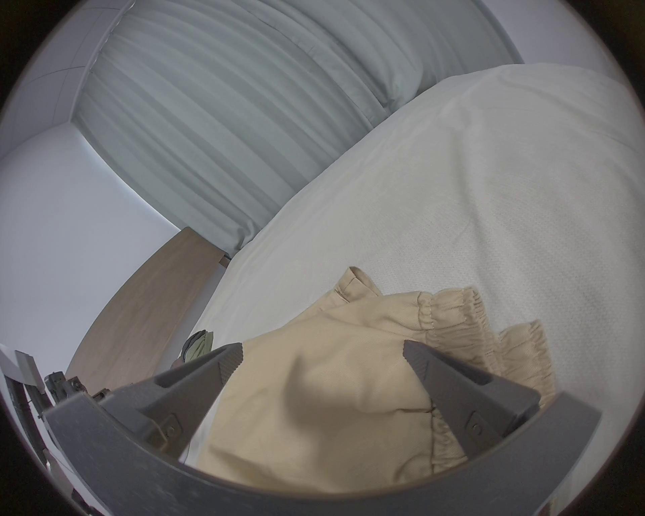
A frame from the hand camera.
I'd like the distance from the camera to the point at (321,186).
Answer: I'd say 65 cm.
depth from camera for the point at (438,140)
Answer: It's 22 cm away.
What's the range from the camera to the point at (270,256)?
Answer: It's about 49 cm away.
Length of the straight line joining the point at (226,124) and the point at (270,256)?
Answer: Around 95 cm, point to point.
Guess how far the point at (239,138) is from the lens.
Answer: 87 cm.
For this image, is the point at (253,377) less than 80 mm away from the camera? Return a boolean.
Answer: false
